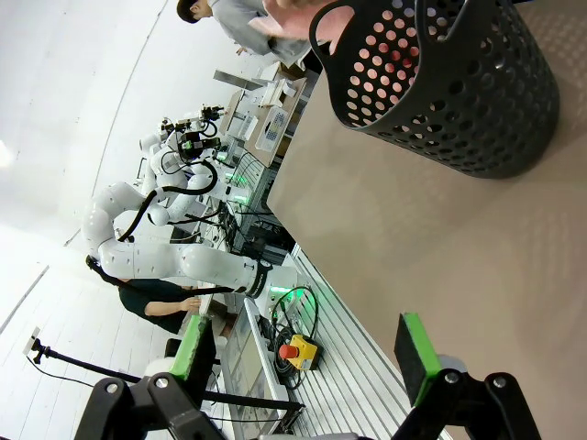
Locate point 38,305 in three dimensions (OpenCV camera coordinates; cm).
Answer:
(-287.2, 89.5, 286.6)

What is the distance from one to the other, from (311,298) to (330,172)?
0.399 m

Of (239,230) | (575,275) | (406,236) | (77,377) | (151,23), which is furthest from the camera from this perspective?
(151,23)

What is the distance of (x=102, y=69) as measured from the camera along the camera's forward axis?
10.864ft

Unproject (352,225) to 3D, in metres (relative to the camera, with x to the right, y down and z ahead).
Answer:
(0.114, 0.000, 0.643)

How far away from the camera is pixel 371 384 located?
0.651 m

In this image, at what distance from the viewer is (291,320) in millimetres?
1059

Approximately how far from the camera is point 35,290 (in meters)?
3.028

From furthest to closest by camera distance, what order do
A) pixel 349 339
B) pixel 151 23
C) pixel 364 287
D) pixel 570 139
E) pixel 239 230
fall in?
pixel 151 23
pixel 239 230
pixel 349 339
pixel 364 287
pixel 570 139

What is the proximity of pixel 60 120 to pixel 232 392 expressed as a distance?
4086mm

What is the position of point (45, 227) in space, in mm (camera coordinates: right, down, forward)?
(-3626, 28, 3894)

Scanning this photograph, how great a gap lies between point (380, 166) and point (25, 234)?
202.69 inches

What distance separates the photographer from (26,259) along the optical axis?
3330 millimetres

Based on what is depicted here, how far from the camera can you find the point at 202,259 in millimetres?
976

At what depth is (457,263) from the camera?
0.389 metres

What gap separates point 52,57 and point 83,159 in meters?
1.468

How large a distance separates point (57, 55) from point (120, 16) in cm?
96.7

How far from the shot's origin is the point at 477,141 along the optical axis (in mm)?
288

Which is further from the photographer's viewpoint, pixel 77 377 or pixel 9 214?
pixel 9 214

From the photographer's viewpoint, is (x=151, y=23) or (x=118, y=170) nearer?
(x=151, y=23)

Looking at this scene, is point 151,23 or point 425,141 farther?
point 151,23

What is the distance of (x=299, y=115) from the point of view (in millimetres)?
2084

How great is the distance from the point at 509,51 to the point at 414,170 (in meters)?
0.311
